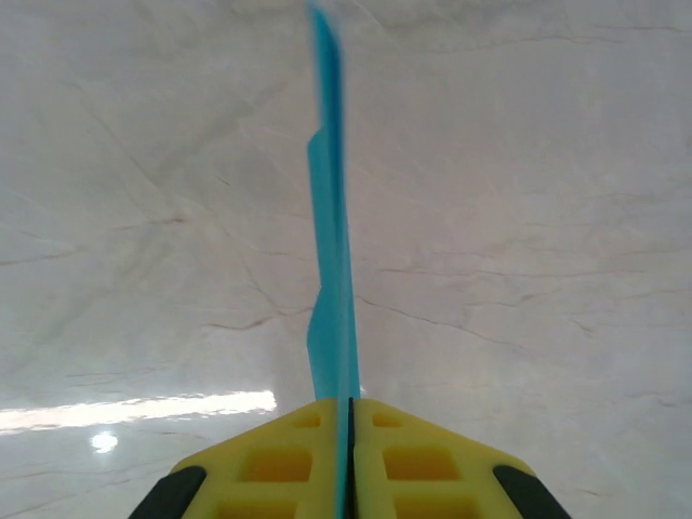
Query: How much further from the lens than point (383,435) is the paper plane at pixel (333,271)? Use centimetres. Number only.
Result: 12.0
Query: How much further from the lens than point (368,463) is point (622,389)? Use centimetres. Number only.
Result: 19.5
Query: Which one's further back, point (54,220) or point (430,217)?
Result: point (430,217)
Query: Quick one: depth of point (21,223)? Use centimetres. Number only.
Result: 15.4
